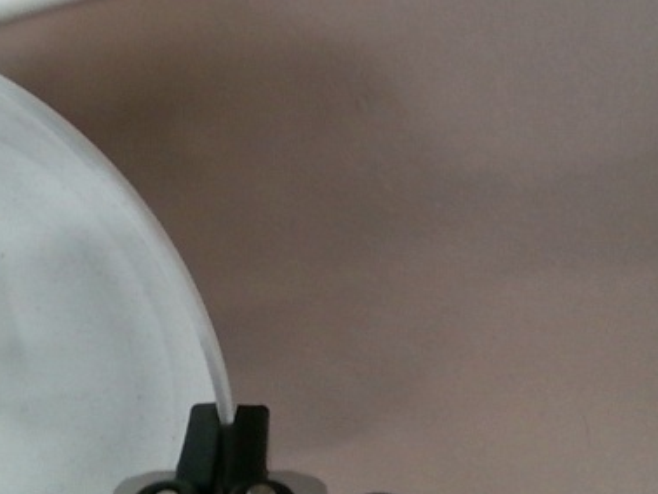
Prompt: distance the surface at (570, 277) and the plate @ (46, 282)
Measure in cm.
Response: 17.9 cm

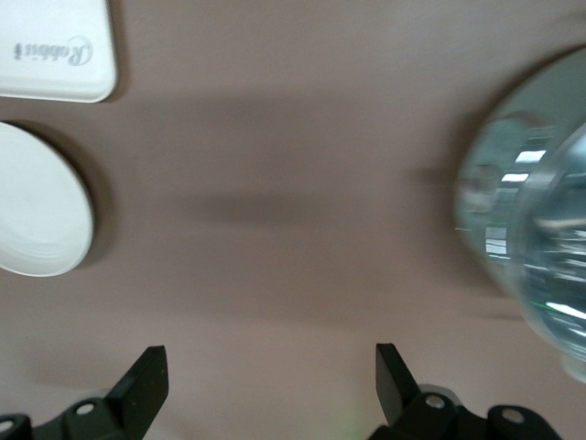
Prompt: distance the plate @ (36, 212) and the surface at (95, 373)
Measure in cm.
Response: 28.1 cm

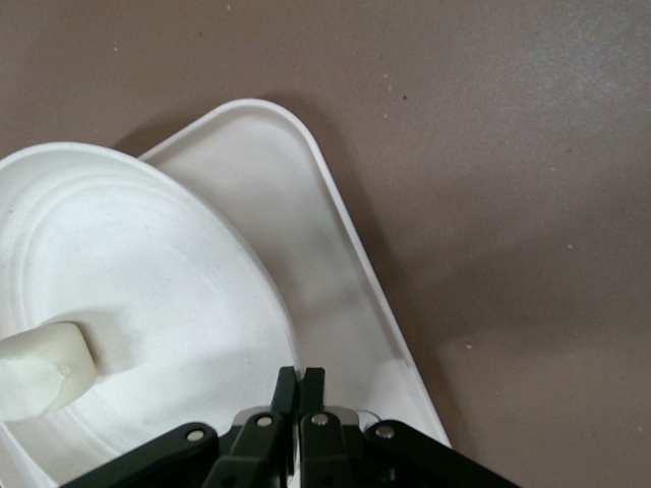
Prompt: distance the plate @ (153, 264) and the surface at (94, 119)
Measure in cm.
Response: 9.3 cm

